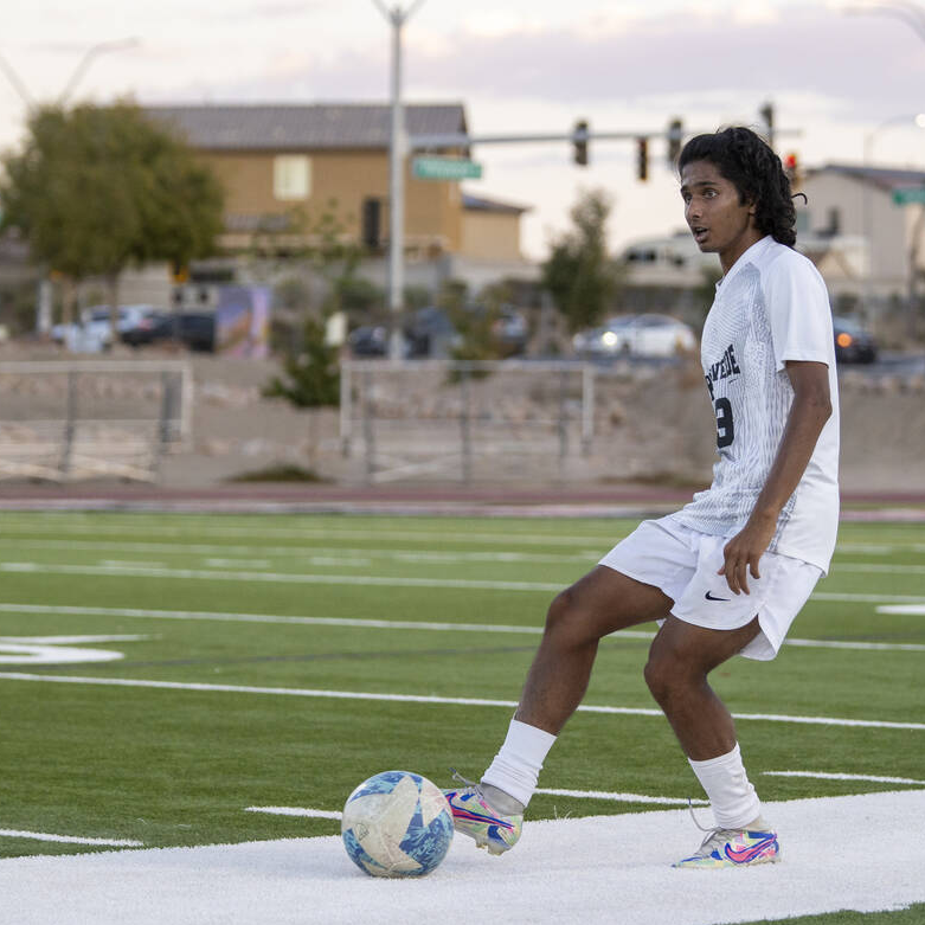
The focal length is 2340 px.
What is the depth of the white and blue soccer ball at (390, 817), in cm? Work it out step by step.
Edges: (340, 826), (453, 826)
Real span: about 30.7 cm
Span in pixels = 453 - 340 = 113 px
Distance = focal length * real span / span in pixels = 2340 * 30.7 / 113 = 635.7 cm
